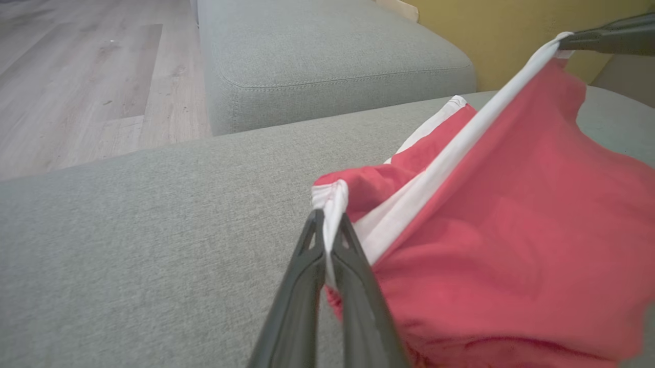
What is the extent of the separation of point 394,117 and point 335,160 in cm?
10.7

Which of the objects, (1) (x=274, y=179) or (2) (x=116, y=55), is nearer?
(1) (x=274, y=179)

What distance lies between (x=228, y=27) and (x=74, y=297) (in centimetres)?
58.3

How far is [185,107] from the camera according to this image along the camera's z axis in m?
0.95

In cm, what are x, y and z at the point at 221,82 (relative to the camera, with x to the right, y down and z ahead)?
(-17.8, -18.9, 41.3)

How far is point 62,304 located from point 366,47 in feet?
1.74

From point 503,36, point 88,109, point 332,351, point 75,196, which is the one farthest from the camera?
point 88,109

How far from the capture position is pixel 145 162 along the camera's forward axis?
0.21 metres

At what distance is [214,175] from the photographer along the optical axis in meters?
0.19

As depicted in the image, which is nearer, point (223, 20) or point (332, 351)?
point (332, 351)

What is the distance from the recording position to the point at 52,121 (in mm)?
847

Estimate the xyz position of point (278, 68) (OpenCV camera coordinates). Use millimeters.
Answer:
(-82, -210, 410)

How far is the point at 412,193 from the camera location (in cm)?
12.3

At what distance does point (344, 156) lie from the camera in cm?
21.3

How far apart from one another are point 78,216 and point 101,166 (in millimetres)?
60

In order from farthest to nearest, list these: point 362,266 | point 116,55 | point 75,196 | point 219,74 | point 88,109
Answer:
point 116,55 > point 88,109 > point 219,74 > point 75,196 > point 362,266

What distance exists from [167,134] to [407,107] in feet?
2.75

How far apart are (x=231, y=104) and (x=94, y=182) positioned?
258mm

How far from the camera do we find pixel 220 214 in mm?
165

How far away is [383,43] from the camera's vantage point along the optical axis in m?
0.48

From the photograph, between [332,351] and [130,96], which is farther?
[130,96]

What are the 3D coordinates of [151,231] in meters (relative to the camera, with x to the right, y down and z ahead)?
(-0.111, 0.023, 0.154)

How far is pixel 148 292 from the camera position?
0.418ft
